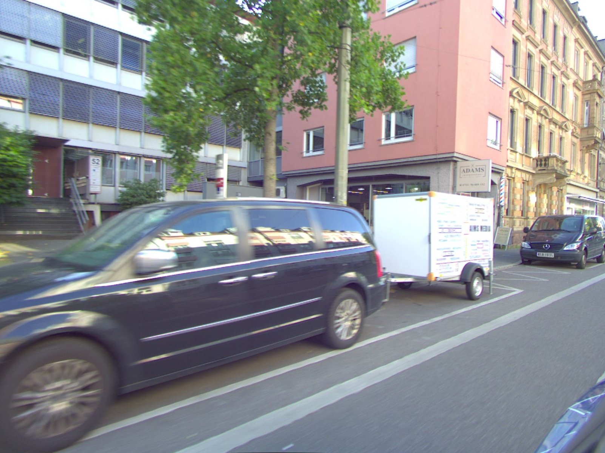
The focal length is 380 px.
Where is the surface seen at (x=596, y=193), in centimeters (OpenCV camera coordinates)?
(2628, -283, 3534)

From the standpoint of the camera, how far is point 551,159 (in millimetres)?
23210

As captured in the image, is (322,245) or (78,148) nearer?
(322,245)

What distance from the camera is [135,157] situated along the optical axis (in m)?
22.8

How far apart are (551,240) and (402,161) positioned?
262 inches

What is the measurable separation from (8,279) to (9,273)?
0.28 m

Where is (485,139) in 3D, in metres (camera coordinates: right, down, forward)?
(8.35, -3.84, 17.75)

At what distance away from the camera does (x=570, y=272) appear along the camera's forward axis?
11.9 metres

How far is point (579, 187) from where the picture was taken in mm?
31033

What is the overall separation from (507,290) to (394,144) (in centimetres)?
1046

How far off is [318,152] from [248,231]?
1862 centimetres

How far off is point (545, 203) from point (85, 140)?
28.3 metres

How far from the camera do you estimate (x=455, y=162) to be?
53.9ft

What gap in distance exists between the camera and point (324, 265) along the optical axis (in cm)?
424

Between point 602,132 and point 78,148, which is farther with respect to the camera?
point 602,132

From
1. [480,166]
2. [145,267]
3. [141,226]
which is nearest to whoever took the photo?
[145,267]

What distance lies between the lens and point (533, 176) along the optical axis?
919 inches

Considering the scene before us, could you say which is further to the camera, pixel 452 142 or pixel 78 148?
pixel 78 148

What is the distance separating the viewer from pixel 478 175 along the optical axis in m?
15.7

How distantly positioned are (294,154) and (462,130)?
9866 mm

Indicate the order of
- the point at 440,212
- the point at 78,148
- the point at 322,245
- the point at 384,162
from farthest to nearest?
the point at 78,148, the point at 384,162, the point at 440,212, the point at 322,245

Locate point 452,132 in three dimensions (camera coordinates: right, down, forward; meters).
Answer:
(6.17, -3.75, 15.94)

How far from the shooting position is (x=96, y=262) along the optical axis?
9.24 ft
